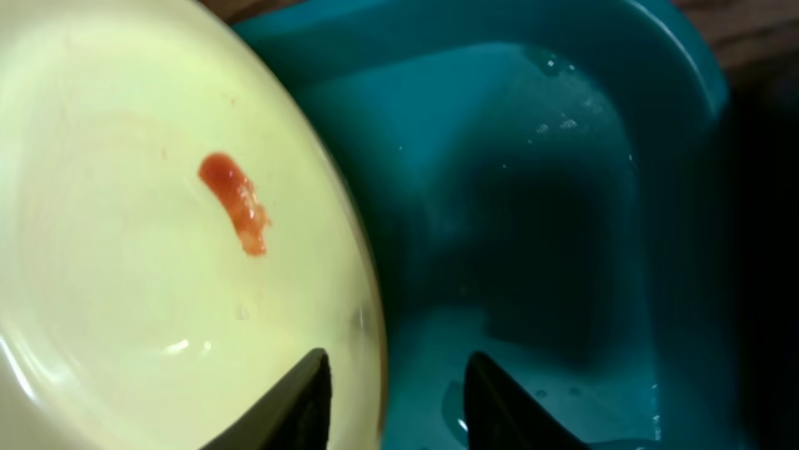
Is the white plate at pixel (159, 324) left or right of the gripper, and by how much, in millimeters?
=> 78 millimeters left.
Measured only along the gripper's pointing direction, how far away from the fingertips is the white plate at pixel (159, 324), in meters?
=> Around 0.034 meters.
